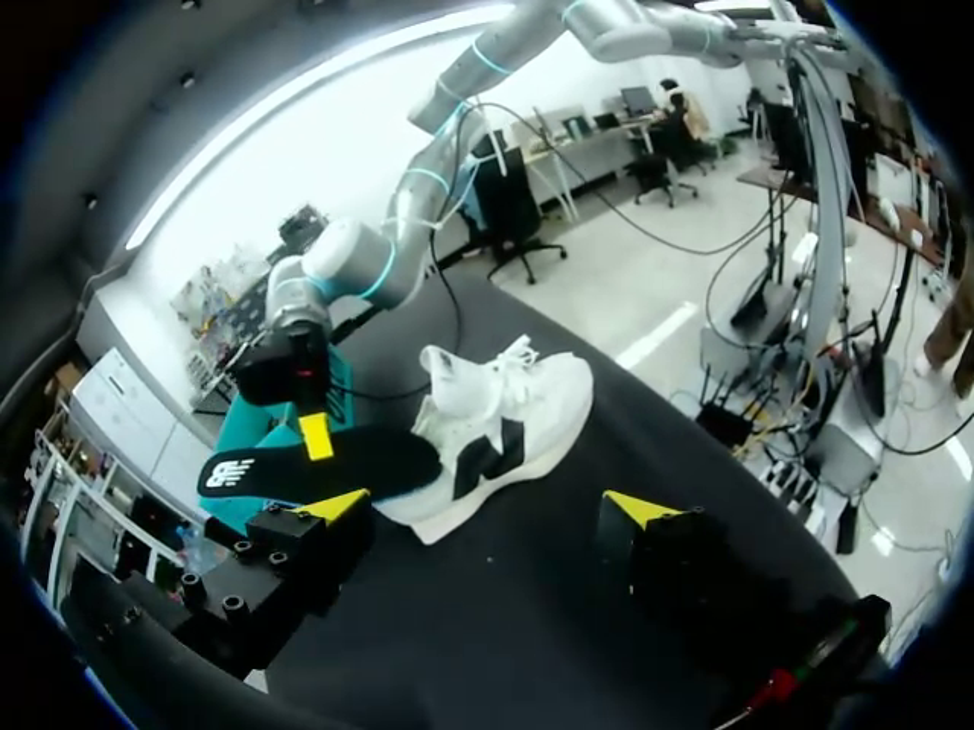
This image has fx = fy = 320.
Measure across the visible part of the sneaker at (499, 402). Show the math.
Physical size ≈ 21.6 cm
Opposite edges: (464, 521), (519, 338)
Apparent size = sqrt((519 - 464)^2 + (521 - 338)^2) = 191 px
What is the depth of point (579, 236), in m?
2.545
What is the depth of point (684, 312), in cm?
143.0
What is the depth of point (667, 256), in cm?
182.5
